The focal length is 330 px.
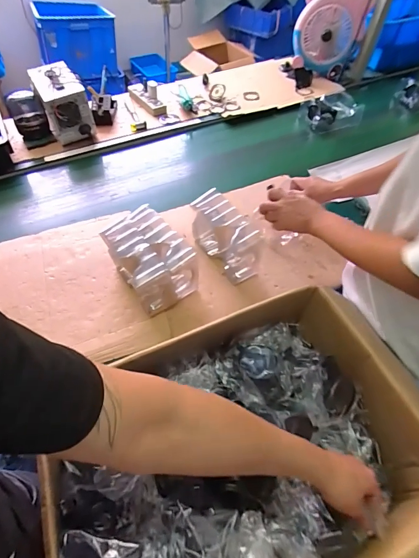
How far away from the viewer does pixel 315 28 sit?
108.1 centimetres

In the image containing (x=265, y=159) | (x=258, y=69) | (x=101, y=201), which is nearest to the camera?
(x=101, y=201)

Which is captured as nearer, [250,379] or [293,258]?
[250,379]

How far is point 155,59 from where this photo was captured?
1982 millimetres

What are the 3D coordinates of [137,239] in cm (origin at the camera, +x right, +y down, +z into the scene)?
(-14.2, -7.9, 62.8)

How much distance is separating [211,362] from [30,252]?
1.609 feet

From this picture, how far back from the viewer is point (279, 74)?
119.2 centimetres

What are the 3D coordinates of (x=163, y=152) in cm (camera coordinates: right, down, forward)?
(-15.4, -41.2, 103.6)

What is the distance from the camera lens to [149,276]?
1.970 feet

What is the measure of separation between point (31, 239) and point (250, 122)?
788mm

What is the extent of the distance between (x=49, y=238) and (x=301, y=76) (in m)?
0.997

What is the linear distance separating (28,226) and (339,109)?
97.2 centimetres

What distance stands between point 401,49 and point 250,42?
112.7 centimetres

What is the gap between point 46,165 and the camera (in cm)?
91.2

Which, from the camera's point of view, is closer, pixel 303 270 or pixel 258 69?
pixel 303 270

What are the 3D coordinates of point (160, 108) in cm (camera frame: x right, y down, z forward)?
(-16.9, -57.5, 107.3)

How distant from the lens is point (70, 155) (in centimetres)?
94.8

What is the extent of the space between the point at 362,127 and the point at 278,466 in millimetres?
1059

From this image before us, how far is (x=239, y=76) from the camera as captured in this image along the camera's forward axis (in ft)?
4.030

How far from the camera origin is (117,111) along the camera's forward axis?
1063 millimetres

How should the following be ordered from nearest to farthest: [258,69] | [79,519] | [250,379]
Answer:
[79,519] < [250,379] < [258,69]

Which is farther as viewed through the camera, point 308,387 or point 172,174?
point 172,174

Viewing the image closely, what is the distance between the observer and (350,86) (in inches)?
46.69
